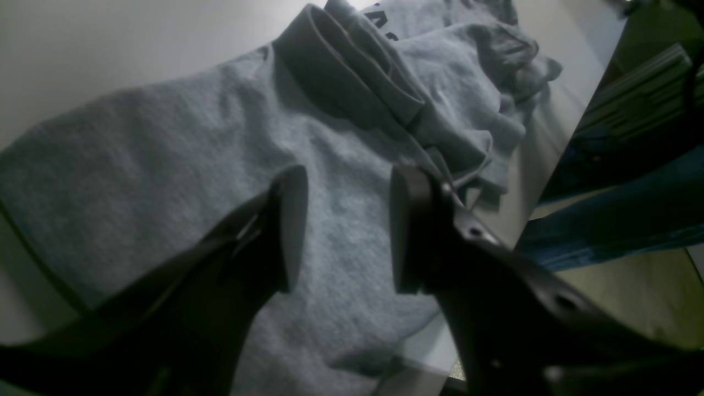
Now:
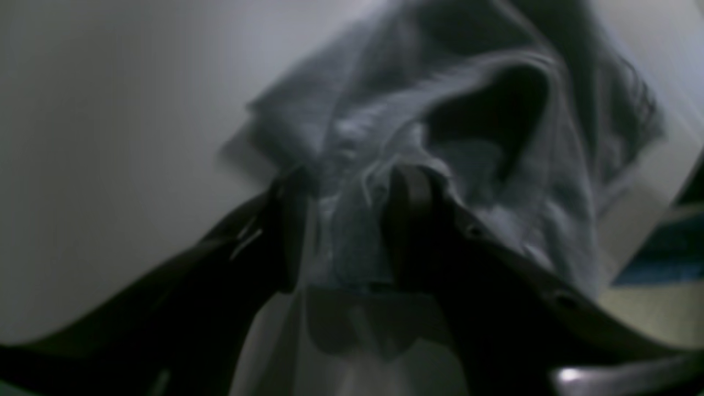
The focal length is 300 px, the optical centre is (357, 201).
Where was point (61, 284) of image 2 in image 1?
out of view
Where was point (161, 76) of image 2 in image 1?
out of view
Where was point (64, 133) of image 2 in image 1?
out of view
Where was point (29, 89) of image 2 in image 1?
out of view
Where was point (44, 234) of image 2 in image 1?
out of view
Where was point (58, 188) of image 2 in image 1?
out of view
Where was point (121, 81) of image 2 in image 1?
out of view
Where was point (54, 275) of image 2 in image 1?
out of view
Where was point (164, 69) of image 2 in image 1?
out of view
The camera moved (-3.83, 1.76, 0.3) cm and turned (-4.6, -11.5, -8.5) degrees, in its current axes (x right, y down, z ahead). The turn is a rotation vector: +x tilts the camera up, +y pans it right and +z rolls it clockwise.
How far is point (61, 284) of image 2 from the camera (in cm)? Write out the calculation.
In image 1: out of view, so can't triangulate
Depth by eye ≈ 12.8 cm
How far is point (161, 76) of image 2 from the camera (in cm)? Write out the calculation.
In image 1: out of view, so can't triangulate
Depth by eye ≈ 15.3 cm
